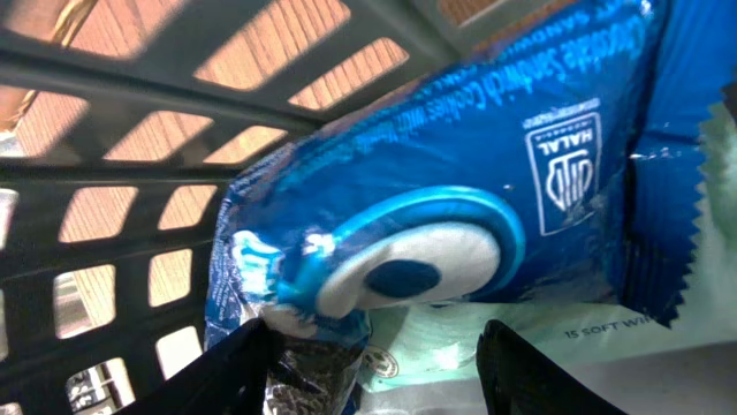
Question: What distance separates the surface at x=181, y=291 from the camera? Report lengths in inches.
Answer: Approximately 4.8 inches

Question: What's the camera's distance to the surface at x=369, y=212? Report lengths in inches.
Answer: Approximately 2.3 inches

Question: Estimate the camera's range to the surface at x=556, y=325. Report lengths in inches.
Answer: Approximately 3.4 inches

Question: How far away from the viewer does the surface at x=420, y=46 sit? Report lengths in inches.
Answer: Approximately 3.0 inches

Question: Find the real distance, not the image one, between the surface at x=553, y=146 and the surface at x=625, y=206. Report lengths in inches.
Answer: Approximately 0.9 inches

Question: How far away does the surface at x=553, y=146 sit from the point where this was shot? Report lengths in inches.
Answer: Approximately 2.1 inches

Question: Along the viewing direction, how far away is the surface at x=625, y=206? Report lengths in inches.
Answer: Approximately 2.5 inches

Question: Find the depth of the surface at x=553, y=196. Report lengths in inches.
Answer: Approximately 2.2 inches

